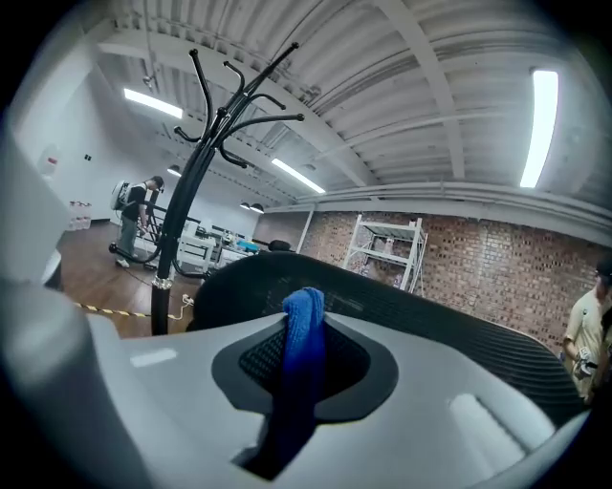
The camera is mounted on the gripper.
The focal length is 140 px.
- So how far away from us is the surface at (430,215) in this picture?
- around 79.3in
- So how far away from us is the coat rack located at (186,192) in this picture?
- around 11.0in
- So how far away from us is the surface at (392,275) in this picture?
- around 89.4in
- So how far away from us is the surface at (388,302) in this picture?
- around 4.5in
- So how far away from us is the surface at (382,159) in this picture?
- around 84.5in
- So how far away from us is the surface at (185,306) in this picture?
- around 57.0in
